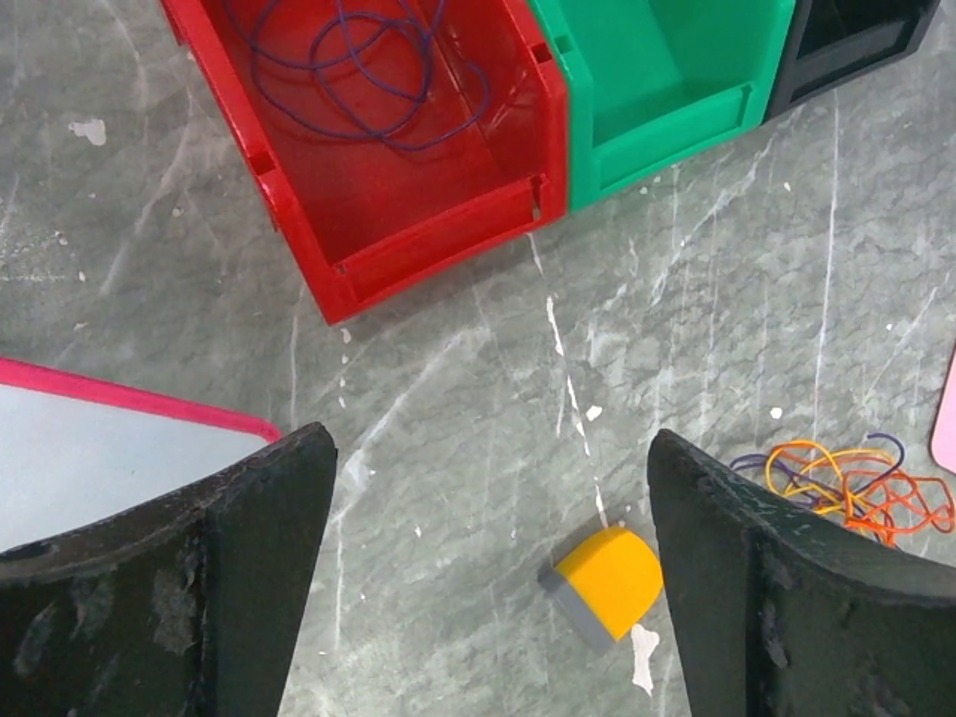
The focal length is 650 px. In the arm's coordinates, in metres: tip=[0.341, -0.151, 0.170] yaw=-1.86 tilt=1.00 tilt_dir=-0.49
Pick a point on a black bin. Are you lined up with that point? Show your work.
Black bin: at (853, 36)
Spot straight below the gripper: (401, 424)
Error right in the image ≈ 0.223 m
Error up in the image ≈ 0.204 m
Image right, in the arm's axes = (cos(yaw), sin(yaw)) = (cos(-1.86), sin(-1.86)) = (-0.285, -0.958)
Image up, in the arm's axes = (-sin(yaw), cos(yaw)) = (0.958, -0.285)
Move = error right × image right + error up × image up = 0.223 × (-0.285, -0.958) + 0.204 × (0.958, -0.285) = (0.132, -0.272) m
Target = tip + move = (0.341, -0.151) + (0.132, -0.272) = (0.473, -0.423) m
Distance to move = √(0.132² + (-0.272)²) = 0.302 m
Lined up (within 0.02 m)? 0.302 ≥ 0.02, so no
